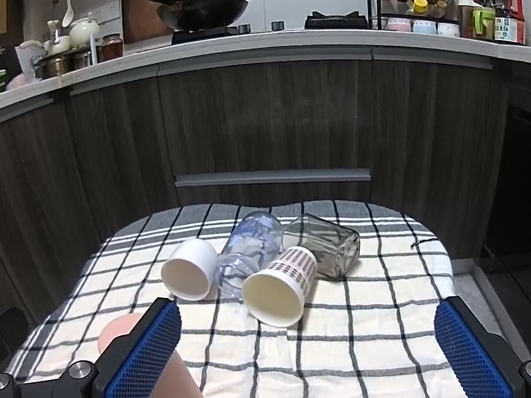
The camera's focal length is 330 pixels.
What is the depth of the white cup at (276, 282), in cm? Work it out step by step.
True size ≈ 6.5 cm
Endpoints: (252, 274), (308, 293)
Apparent size = sqrt((308 - 252)^2 + (293 - 274)^2) = 59 px
Depth = focal length * true size / apparent size = 330 * 6.5 / 59 = 36.4 cm
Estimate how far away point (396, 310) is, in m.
0.380
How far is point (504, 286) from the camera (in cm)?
86.4
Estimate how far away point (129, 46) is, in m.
1.225
